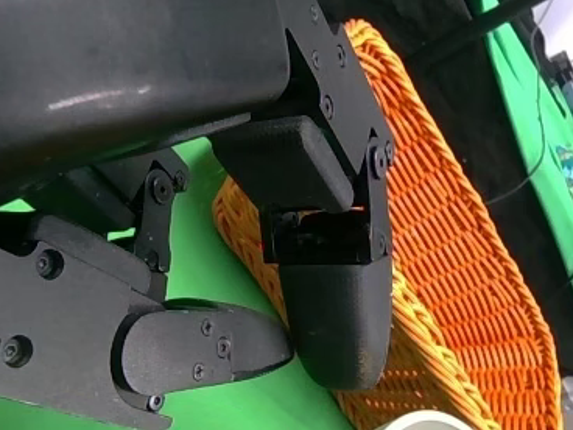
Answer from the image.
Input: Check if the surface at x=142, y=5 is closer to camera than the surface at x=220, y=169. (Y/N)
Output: Y
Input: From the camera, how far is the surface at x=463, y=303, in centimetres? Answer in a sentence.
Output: The surface at x=463, y=303 sits about 46.0 cm away.
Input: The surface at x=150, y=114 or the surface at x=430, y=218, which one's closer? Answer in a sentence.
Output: It's the surface at x=150, y=114.
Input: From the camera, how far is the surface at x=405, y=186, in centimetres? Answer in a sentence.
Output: I'd say 44.4 cm.
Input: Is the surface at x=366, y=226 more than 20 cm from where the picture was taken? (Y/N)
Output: N
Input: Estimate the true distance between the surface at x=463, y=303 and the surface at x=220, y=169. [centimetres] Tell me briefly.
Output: Roughly 22.1 cm.
